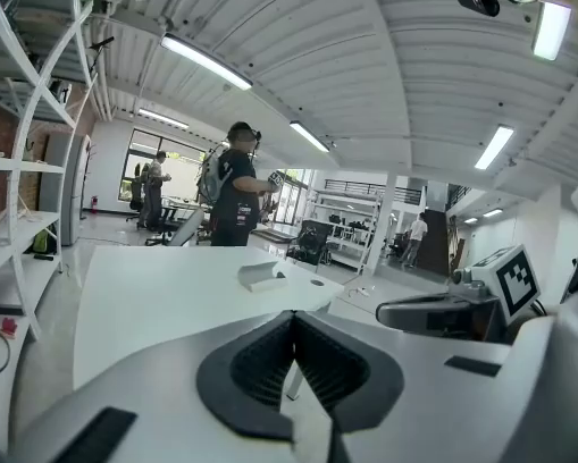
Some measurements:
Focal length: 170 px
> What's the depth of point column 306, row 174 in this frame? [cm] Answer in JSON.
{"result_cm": 523.0}
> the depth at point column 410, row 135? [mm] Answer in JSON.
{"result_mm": 2332}
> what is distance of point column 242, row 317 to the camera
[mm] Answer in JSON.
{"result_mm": 371}
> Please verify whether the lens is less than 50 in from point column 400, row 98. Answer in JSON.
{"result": false}
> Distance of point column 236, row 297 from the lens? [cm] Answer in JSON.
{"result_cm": 45.1}
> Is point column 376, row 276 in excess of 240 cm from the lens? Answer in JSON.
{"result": true}
